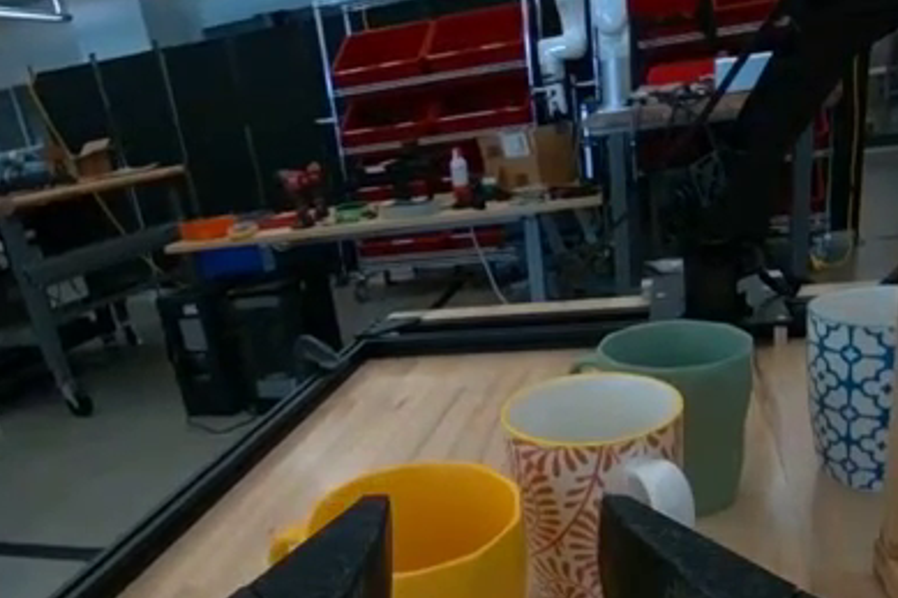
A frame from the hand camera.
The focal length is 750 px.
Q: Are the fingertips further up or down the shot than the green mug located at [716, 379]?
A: Down
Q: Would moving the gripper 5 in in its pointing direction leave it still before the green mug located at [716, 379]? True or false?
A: True
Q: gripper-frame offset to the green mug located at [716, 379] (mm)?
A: right by 137, down by 69, forward by 288
